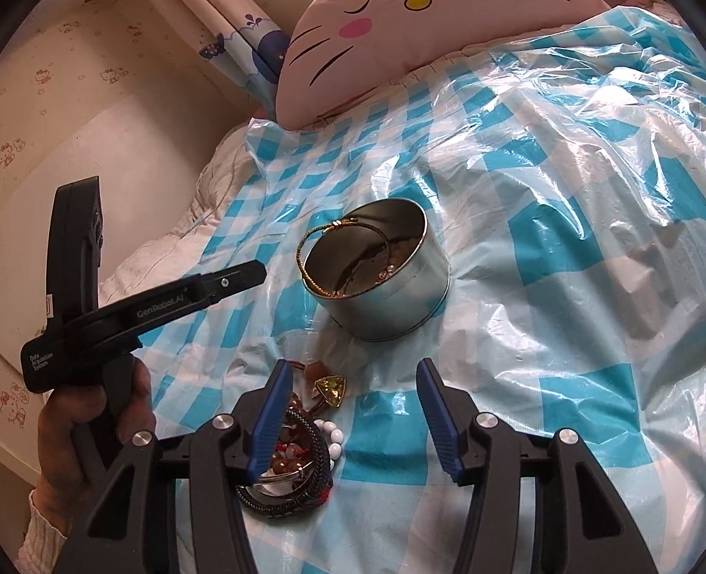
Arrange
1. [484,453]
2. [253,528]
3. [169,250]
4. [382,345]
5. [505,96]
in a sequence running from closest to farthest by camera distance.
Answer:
[484,453] → [253,528] → [382,345] → [505,96] → [169,250]

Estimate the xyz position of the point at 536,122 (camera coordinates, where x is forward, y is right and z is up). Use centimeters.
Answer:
(19.6, 17.3, 15.8)

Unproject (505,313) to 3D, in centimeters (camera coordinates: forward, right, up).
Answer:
(14.7, 8.7, -1.4)

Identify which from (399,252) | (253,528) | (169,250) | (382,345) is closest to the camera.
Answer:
(253,528)

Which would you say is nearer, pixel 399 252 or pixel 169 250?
pixel 399 252

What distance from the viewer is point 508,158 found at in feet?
0.67

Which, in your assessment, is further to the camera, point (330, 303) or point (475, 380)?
point (330, 303)

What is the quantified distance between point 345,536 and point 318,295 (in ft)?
0.47

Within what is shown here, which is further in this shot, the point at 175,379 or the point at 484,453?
the point at 175,379

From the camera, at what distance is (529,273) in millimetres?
144

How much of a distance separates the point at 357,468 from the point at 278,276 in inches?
8.95

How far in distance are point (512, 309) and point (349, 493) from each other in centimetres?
13.6

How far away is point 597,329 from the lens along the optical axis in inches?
4.07

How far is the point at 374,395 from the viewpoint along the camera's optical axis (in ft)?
0.53

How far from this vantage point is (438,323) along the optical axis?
17.4 cm

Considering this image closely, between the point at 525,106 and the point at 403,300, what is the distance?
0.858 feet

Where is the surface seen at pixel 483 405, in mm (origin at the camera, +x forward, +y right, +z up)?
(121, 64, -57)

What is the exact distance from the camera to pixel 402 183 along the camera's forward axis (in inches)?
11.71

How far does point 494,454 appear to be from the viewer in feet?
0.19

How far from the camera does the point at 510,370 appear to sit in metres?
0.12

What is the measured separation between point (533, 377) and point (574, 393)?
0.077 feet

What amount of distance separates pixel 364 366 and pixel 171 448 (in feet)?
0.45

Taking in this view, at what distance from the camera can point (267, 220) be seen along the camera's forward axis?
496mm
